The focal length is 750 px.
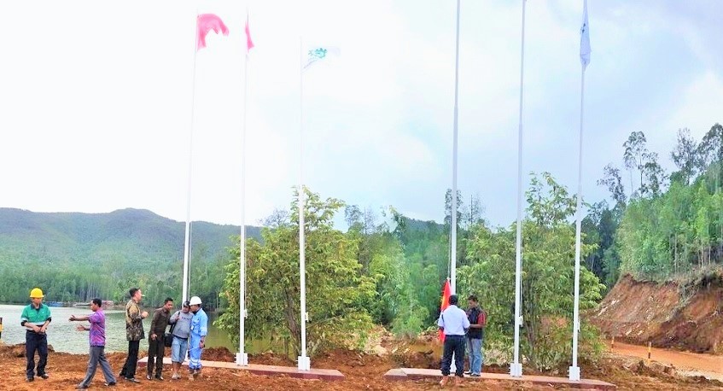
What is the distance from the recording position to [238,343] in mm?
19094

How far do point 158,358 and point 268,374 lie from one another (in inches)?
98.6

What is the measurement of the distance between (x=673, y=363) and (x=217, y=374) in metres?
24.7

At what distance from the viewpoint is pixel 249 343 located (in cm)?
1989

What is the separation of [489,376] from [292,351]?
589 centimetres

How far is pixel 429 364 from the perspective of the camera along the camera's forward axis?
61.2 ft

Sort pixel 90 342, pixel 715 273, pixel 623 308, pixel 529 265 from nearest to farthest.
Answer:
pixel 90 342, pixel 529 265, pixel 715 273, pixel 623 308

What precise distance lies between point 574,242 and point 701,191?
36504 millimetres

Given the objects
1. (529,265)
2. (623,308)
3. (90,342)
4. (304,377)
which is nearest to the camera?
(90,342)

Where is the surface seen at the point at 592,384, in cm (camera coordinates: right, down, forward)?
(474, 387, 1545)

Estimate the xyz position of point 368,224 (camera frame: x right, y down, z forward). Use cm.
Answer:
(54, 227, 5991)

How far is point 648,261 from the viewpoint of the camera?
2078 inches

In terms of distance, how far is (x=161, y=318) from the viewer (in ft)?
43.3

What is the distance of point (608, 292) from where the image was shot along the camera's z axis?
59812 mm

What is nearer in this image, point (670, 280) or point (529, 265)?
point (529, 265)

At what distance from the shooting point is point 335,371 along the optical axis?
15.5 metres

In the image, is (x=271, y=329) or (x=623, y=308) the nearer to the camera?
(x=271, y=329)

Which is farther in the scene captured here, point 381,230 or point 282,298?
point 381,230

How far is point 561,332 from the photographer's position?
708 inches

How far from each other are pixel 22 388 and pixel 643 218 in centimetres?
5277

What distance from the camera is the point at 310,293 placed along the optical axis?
18.5m

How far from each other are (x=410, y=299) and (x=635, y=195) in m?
31.4

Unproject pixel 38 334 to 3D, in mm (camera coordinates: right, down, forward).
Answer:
(-5435, 2336, 12703)
